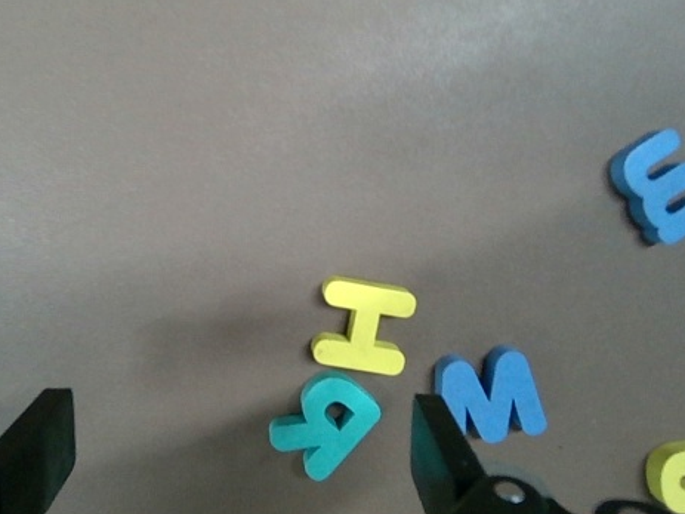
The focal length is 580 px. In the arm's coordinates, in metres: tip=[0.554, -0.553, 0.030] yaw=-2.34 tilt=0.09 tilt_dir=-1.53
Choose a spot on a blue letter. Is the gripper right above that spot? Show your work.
Blue letter: pixel (506, 399)
Where the gripper would land: (244, 379)
Gap right in the picture ≈ 0.092 m
Gap up in the picture ≈ -0.009 m
Picture right, in the arm's axes = (cos(yaw), sin(yaw)) = (cos(-2.34), sin(-2.34)) = (-0.696, -0.718)
Picture up, in the arm's axes = (-sin(yaw), cos(yaw)) = (0.718, -0.696)
Move = gap right × picture right + gap up × picture up = 0.092 × (-0.696, -0.718) + (-0.009) × (0.718, -0.696) = (-0.070, -0.060) m
Target = tip + move = (0.554, -0.553) + (-0.070, -0.060) = (0.484, -0.613) m
Distance to move = √((-0.070)² + (-0.060)²) = 0.092 m
Lined up (within 0.02 m)? 0.092 ≥ 0.02, so no
